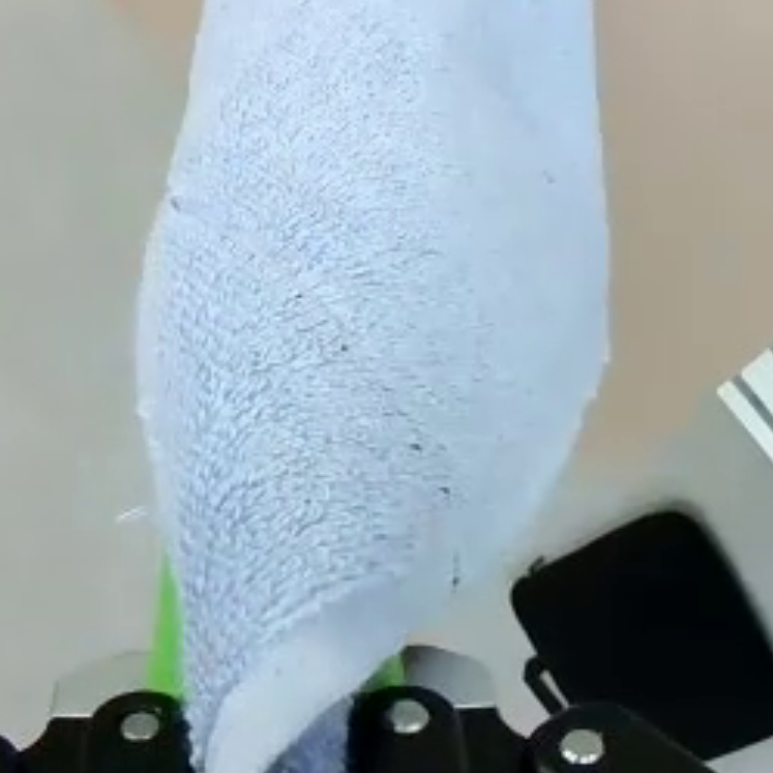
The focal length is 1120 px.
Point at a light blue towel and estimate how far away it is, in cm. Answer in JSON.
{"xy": [386, 253], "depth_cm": 14.0}
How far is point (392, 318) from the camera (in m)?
0.14
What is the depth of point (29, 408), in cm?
174.7
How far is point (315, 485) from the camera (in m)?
0.12
